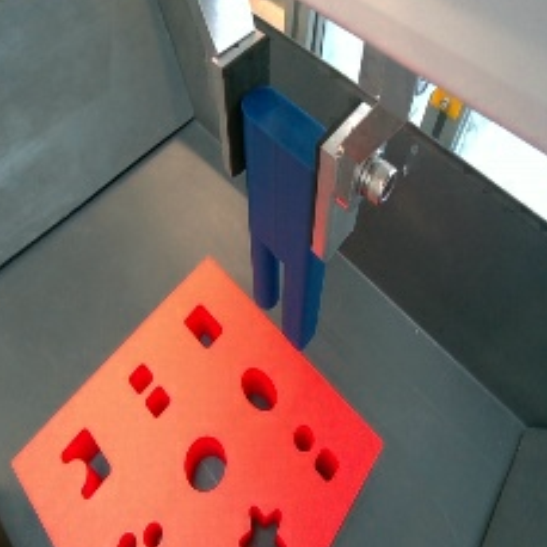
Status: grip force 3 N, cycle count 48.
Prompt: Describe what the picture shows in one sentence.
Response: A gripper with two metal jaws holds a blue two-pronged piece above a red board with variously shaped holes, inside a grey bin.

Prompt: The peg seen at (278, 228) — depth (mm)? Roughly is fine.
Response: around 152 millimetres

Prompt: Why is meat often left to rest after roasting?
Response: So it keeps more of its juices

Prompt: How far into the scene is point (175, 228), counting from the camera (mm)? Roughly is fine.
Response: around 494 millimetres

Prompt: At what distance from the camera does point (60, 32) appear (mm)? Roughly is fine.
Response: around 463 millimetres

Prompt: Estimate how far from the lens point (44, 89) is. (Unit: mm) Roughly is fine.
Response: around 468 millimetres

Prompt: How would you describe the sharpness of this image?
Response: Slightly soft and low resolution

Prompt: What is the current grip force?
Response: The grip force is 3 N.

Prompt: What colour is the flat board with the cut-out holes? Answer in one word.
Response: Red

